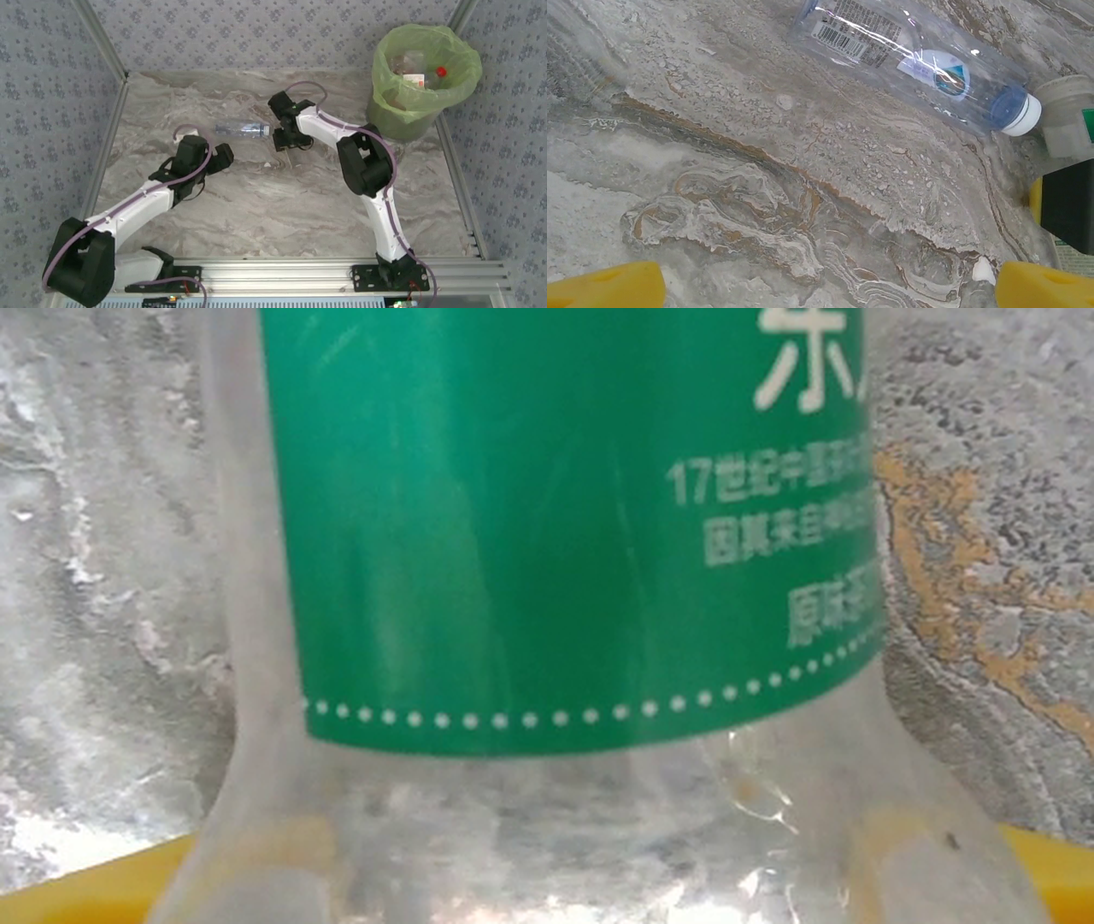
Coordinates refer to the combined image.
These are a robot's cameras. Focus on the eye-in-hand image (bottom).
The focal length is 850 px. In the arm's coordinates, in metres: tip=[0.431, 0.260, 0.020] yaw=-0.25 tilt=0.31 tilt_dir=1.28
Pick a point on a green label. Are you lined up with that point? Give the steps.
Green label: at (560, 435)
Where the gripper would land: (593, 843)
Offset right in the picture ≈ -0.002 m
Offset up in the picture ≈ 0.046 m
Picture right, in the arm's axes = (cos(yaw), sin(yaw)) = (cos(-0.25), sin(-0.25)) = (0.969, -0.247)
Picture up, in the arm's axes = (-sin(yaw), cos(yaw)) = (0.247, 0.969)
Move = offset right × picture right + offset up × picture up = -0.002 × (0.969, -0.247) + 0.046 × (0.247, 0.969) = (0.009, 0.045) m
New position = tip + move = (0.431, 0.260) + (0.009, 0.045) = (0.440, 0.305) m
Length of the move = √(0.009² + 0.045²) = 0.046 m
Lined up (within 0.02 m)? 0.046 ≥ 0.02, so no
